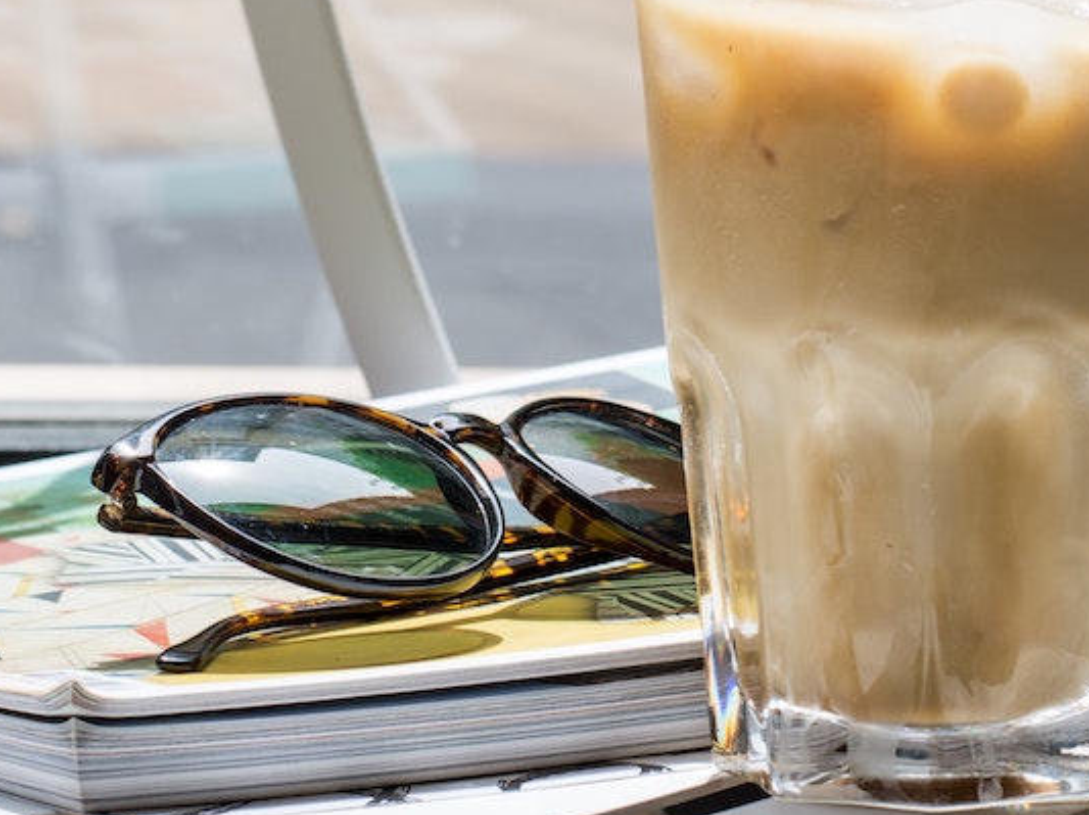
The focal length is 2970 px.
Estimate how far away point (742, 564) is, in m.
0.439
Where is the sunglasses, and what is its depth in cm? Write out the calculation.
Pixel: (399, 501)
Edges: (101, 509), (685, 501)
Span in the image = sqrt((685 - 101)**2 + (509 - 501)**2) = 584 px
Physical span ~ 9.4 cm
Distance from the camera = focal length * physical span / span in the image = 2970 * 9.4 / 584 = 47.8 cm
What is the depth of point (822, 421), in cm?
42.5
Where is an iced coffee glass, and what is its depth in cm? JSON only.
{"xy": [930, 348], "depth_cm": 41.6}
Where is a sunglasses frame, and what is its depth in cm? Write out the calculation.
Pixel: (428, 438)
Edges: (97, 487), (681, 458)
Span in the image = sqrt((681 - 97)**2 + (487 - 458)**2) = 585 px
Physical span ~ 9.5 cm
Distance from the camera = focal length * physical span / span in the image = 2970 * 9.5 / 585 = 48.2 cm
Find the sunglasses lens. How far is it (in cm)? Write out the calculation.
Pixel: (332, 489)
Edges: (164, 440), (491, 538)
Span in the image = sqrt((491 - 164)**2 + (538 - 440)**2) = 341 px
Physical span ~ 5.5 cm
Distance from the camera = focal length * physical span / span in the image = 2970 * 5.5 / 341 = 47.9 cm
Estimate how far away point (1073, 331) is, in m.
0.422
